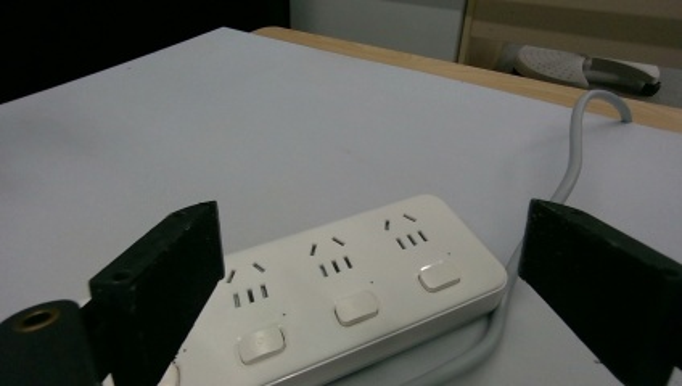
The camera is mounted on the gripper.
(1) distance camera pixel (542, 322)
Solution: 17.1 cm
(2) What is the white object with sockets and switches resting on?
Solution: It is resting on a pale, flat tabletop.
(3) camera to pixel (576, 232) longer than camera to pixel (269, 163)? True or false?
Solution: False
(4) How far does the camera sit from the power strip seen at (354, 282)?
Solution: 16.1 cm
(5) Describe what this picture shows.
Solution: A white power strip with switches and a grey cord lies on a pale tabletop, with two black gripper jaws in the foreground.
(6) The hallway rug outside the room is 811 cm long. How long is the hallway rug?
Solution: 811 cm
